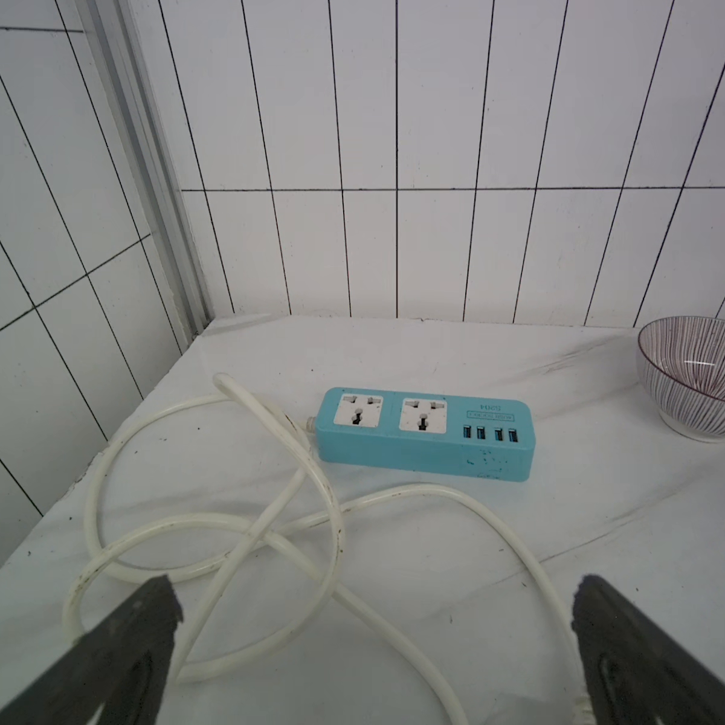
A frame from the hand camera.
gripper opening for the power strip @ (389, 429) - 5 centimetres.
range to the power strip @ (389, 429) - 28 centimetres.
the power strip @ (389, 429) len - 15 centimetres.
